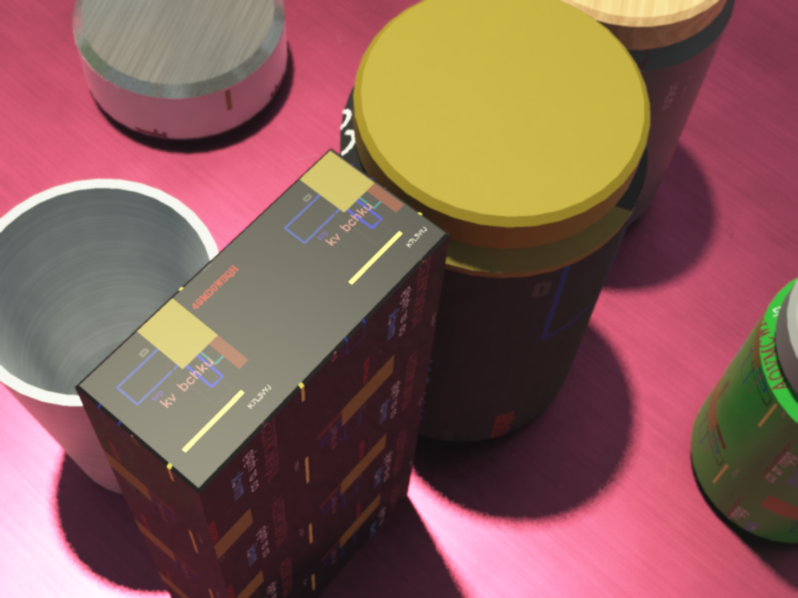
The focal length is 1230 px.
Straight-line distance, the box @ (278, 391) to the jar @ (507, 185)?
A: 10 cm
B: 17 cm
A

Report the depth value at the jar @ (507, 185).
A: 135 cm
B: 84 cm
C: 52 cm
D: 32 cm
D

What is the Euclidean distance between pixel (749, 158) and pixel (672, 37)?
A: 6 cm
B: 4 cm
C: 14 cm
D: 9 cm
C

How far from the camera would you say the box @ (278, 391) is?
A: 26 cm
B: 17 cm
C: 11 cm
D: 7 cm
A

